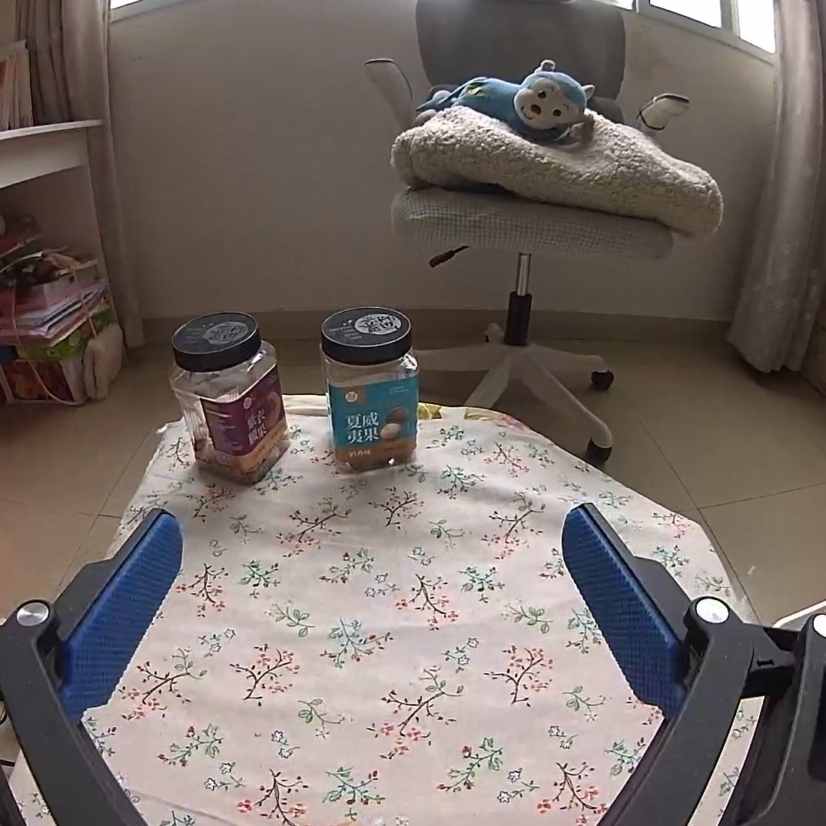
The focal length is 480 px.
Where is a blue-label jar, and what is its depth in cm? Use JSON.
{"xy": [371, 367], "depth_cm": 46.2}
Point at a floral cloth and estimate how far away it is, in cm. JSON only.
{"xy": [383, 648], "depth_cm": 33.9}
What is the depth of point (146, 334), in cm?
139.5
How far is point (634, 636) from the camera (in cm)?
7.4
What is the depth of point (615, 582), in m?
0.09
